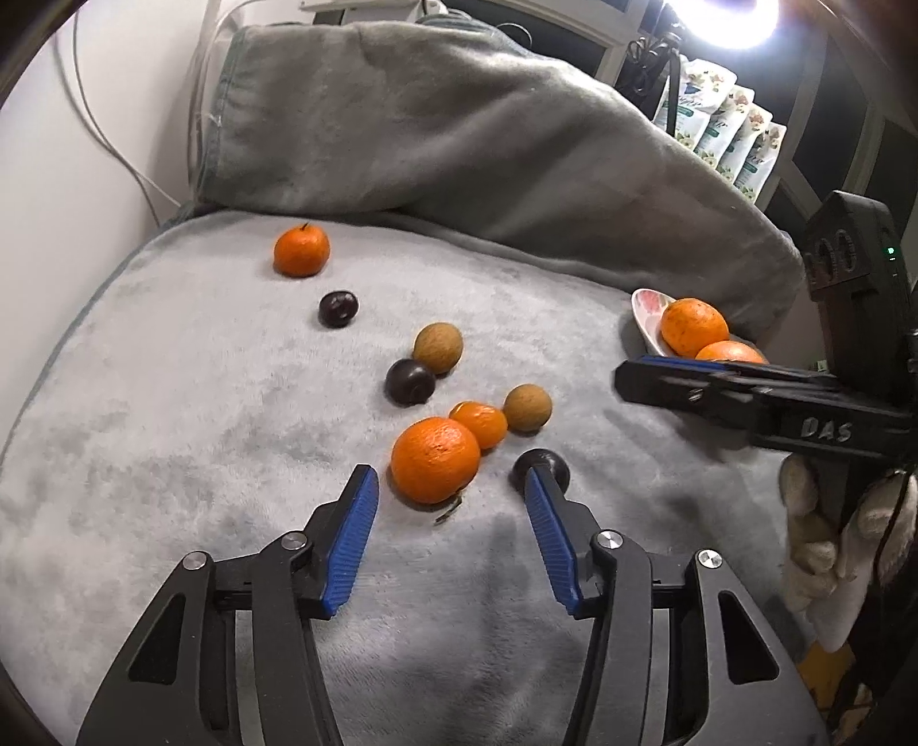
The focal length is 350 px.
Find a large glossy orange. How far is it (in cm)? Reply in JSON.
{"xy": [435, 461], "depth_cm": 12.9}
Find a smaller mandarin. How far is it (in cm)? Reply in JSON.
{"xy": [480, 423], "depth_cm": 16.0}
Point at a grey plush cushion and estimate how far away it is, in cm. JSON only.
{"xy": [171, 401], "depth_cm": 13.2}
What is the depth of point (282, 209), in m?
0.274
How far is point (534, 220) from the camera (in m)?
0.319
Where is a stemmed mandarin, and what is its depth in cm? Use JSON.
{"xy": [302, 251], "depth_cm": 21.2}
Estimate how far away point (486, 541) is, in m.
0.136
